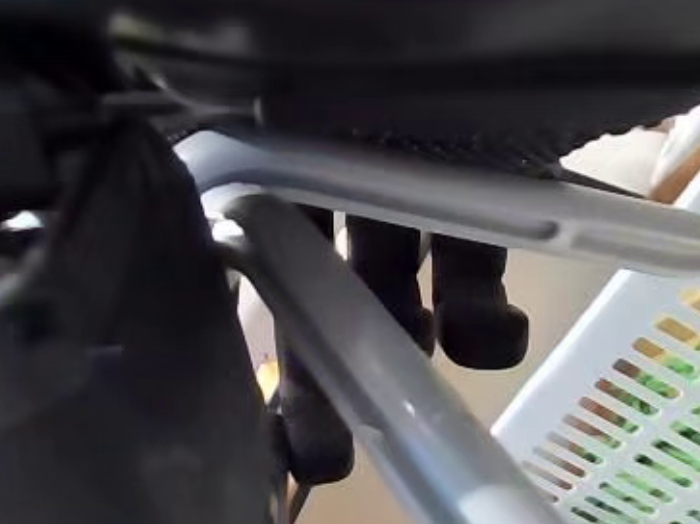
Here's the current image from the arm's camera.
**Question:** Which object has the greater depth, the point at (407, 455) or the point at (533, 455)?
**Answer:** The point at (533, 455).

**Question:** Could you estimate how far the point at (218, 149) is from the camera?
**Answer:** 0.075 m.

**Question:** How far into the scene is the point at (340, 361), counting from the camera?
**Answer:** 0.073 m.

**Question:** The point at (255, 68) nearer to the lens than the point at (259, 426)? Answer yes or no.
**Answer:** Yes.

**Question:** Need depth of the point at (174, 131) from the camera.
**Answer:** 0.067 m.

